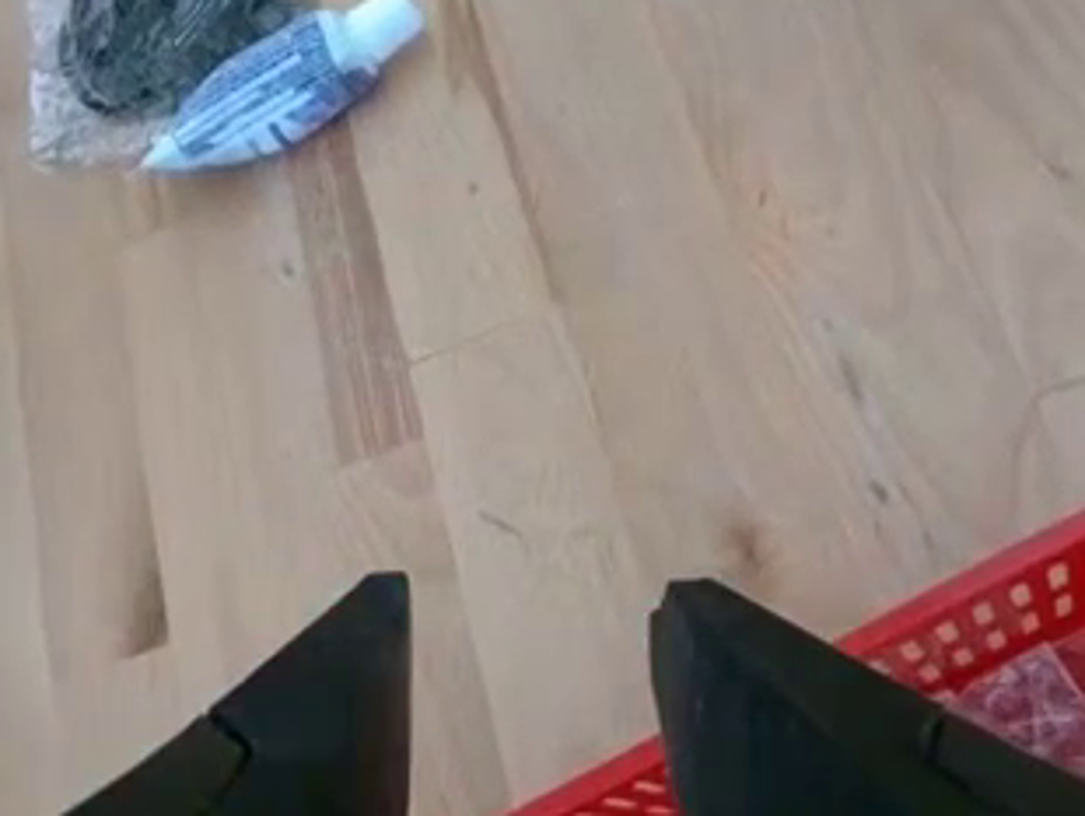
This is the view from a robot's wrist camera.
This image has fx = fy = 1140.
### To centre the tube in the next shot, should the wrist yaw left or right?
left

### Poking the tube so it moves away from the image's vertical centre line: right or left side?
right

